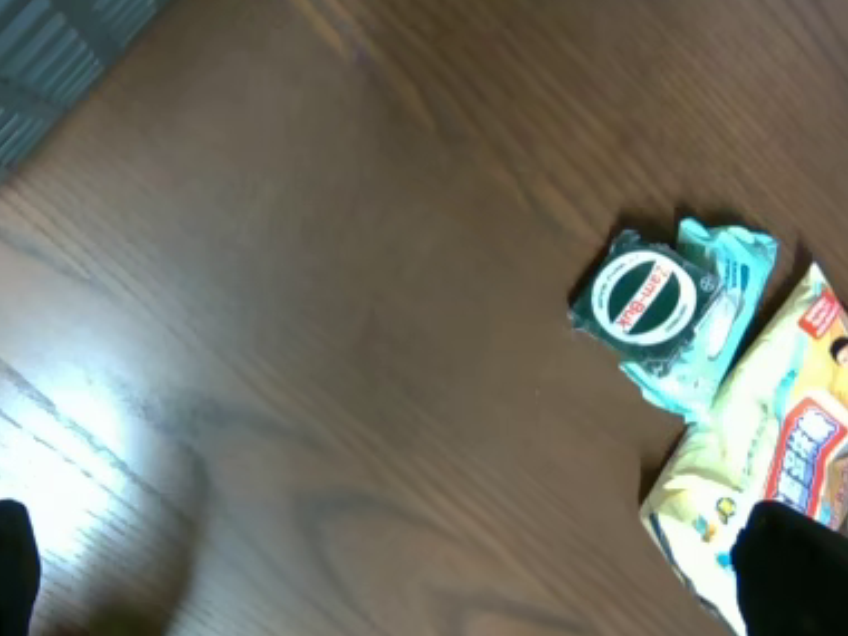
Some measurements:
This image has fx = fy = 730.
Operator: The teal packet at column 728, row 251: nearer than 11 inches to the end effector's fingertips? Write 1 for yes and 0 for no.
Robot: 0
Operator: Does the yellow snack bag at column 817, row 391 appear on the left or right relative to the tool tip?
Robot: right
Operator: How far past the fingertips, in the pointing direction, is the yellow snack bag? No need to be exact. Spell it out.
Robot: twelve inches
